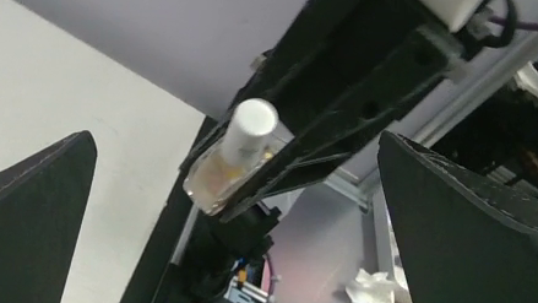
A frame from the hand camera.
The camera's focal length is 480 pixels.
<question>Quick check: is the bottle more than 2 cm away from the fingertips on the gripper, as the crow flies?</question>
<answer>Yep.</answer>
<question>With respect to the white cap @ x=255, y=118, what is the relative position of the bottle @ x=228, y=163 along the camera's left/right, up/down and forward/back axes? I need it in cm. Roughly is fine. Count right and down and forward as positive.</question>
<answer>-1, +2, +2</answer>
